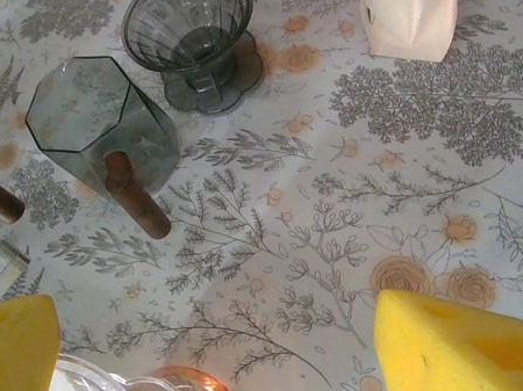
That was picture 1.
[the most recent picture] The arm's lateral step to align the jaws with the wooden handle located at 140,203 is 46 mm to the left.
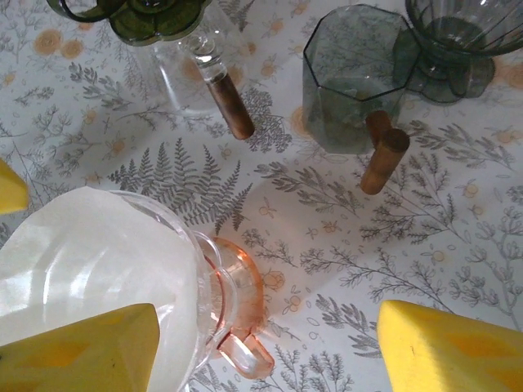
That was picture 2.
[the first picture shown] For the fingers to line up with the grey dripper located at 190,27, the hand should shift 16 mm to the left.
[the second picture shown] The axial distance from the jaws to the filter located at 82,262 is 64 mm.
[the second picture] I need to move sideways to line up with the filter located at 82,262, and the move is 94 mm to the left.
